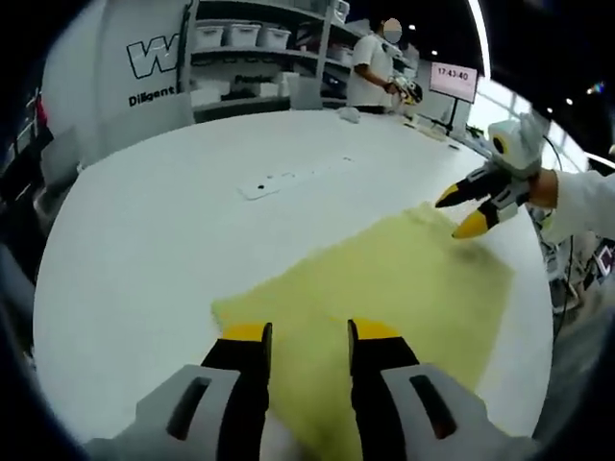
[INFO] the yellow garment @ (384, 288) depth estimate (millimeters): 191
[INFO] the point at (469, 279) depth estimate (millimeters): 203
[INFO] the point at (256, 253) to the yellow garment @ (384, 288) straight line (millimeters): 139
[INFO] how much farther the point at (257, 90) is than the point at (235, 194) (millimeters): 1499
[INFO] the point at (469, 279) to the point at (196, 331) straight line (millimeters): 312
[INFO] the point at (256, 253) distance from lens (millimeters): 210
